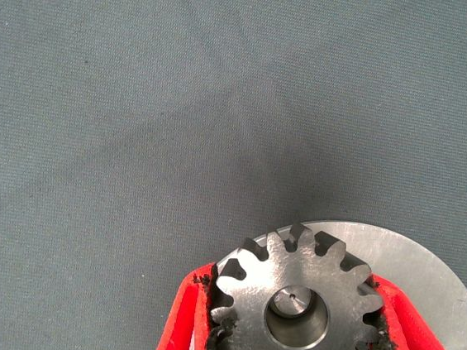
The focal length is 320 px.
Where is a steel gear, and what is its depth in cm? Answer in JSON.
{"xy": [302, 298], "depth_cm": 9.0}
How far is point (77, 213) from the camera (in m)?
0.119
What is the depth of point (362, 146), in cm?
13.1
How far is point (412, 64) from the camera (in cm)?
13.3
